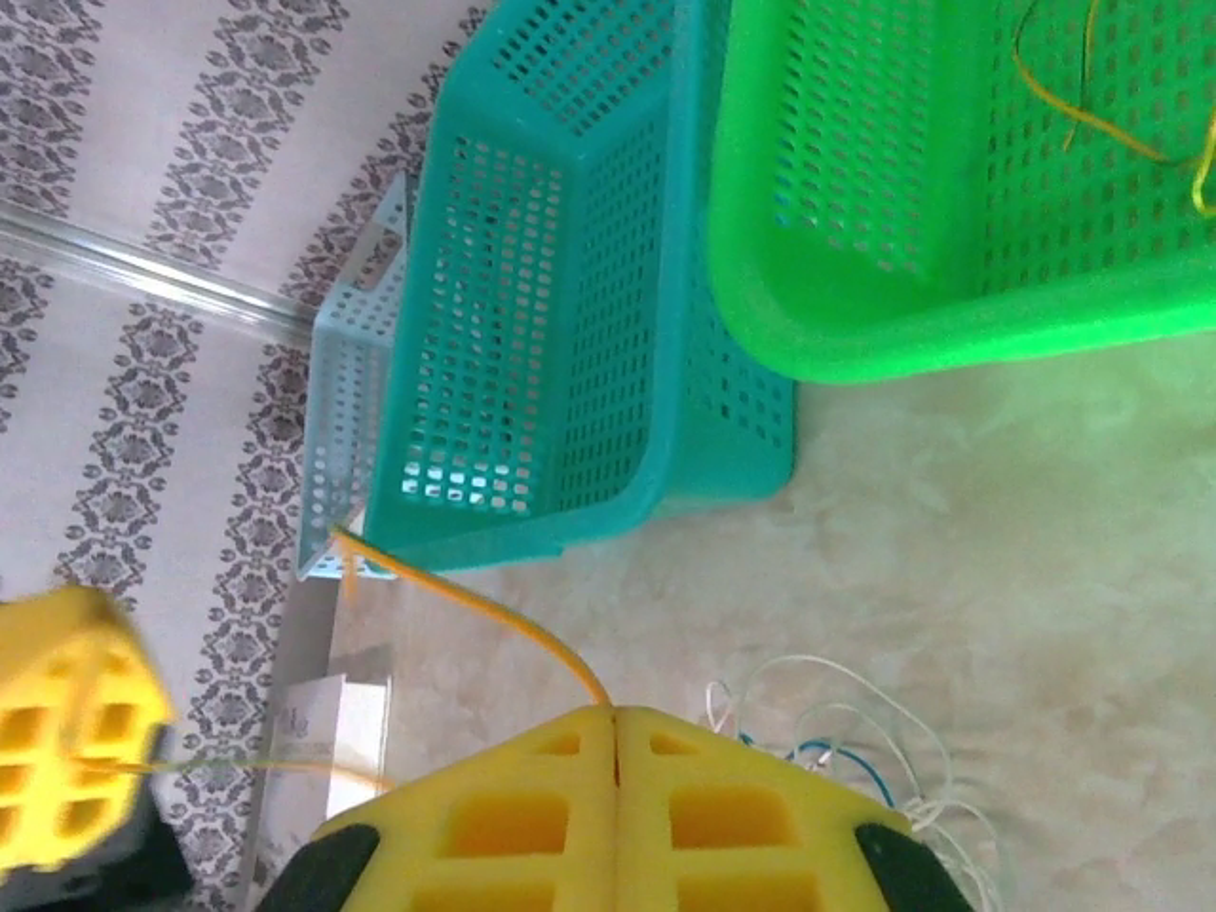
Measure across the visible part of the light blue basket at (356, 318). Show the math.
Physical size ≈ 31.9 cm
Opposite edges: (313, 576), (374, 213)
Size in the image = √((374 − 313)² + (576 − 213)²) = 368 px
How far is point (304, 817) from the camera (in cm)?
57.5
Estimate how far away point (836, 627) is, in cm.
29.1
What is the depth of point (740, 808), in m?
0.07
